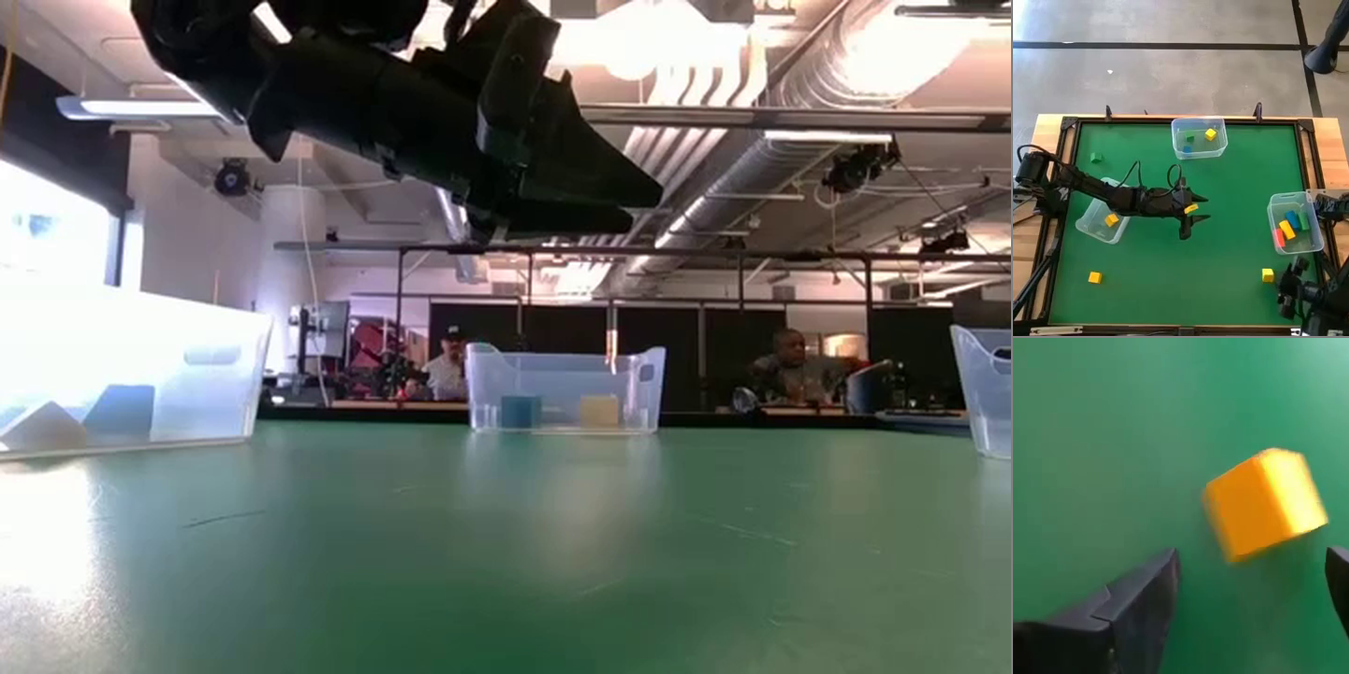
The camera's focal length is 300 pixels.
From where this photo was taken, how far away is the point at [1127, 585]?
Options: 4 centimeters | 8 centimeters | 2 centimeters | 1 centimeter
8 centimeters
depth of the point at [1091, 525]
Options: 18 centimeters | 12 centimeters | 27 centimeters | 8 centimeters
12 centimeters
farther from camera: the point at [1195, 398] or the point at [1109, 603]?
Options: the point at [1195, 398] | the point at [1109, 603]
the point at [1195, 398]
